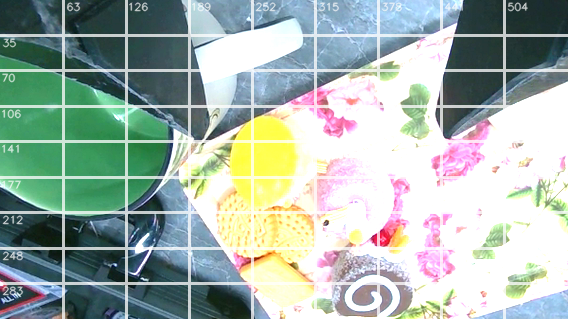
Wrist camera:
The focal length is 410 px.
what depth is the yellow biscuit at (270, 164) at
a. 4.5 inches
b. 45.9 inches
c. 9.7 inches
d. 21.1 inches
c
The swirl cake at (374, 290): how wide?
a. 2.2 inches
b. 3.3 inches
a
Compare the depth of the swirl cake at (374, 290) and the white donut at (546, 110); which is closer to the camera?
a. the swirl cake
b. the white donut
b
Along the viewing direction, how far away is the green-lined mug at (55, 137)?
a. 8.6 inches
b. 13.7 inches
a
